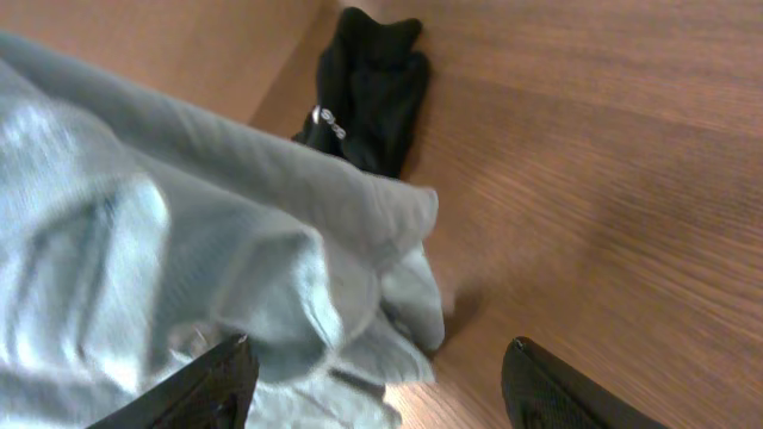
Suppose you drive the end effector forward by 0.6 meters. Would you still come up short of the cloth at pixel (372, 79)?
No.
